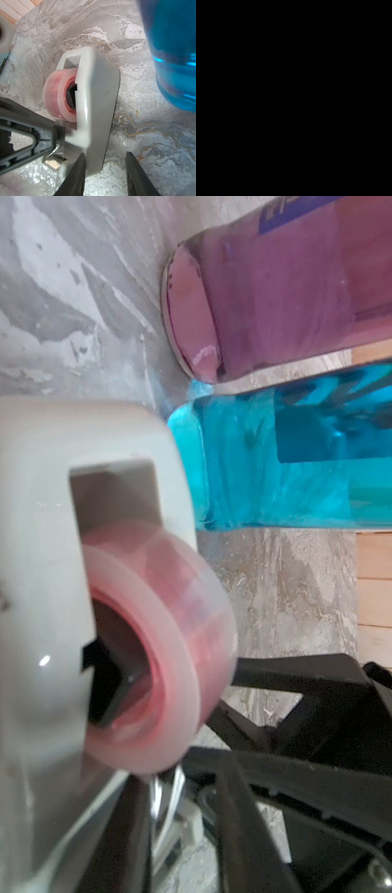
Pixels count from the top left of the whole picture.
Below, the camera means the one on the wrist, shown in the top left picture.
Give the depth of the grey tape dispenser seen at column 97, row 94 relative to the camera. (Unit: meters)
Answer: 0.100
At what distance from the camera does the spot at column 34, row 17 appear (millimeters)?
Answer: 385
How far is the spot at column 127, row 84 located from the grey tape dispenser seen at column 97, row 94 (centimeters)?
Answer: 4.3
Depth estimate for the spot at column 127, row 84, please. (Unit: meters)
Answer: 0.123
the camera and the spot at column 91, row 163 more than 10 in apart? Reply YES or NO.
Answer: NO.
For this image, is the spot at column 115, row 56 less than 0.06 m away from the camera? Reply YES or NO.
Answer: NO.
